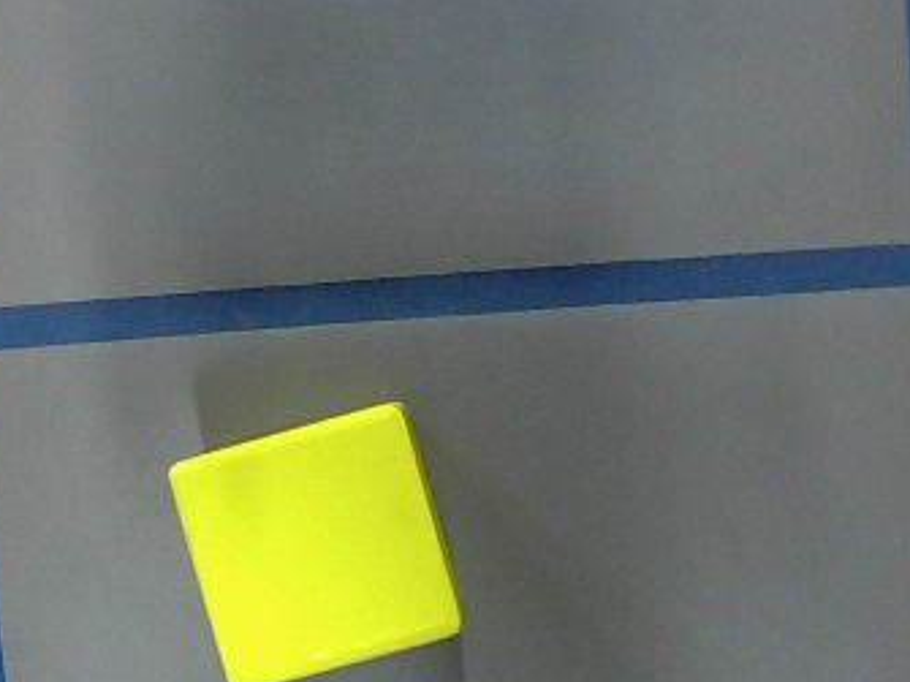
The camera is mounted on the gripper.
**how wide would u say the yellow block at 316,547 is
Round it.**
About 5 centimetres

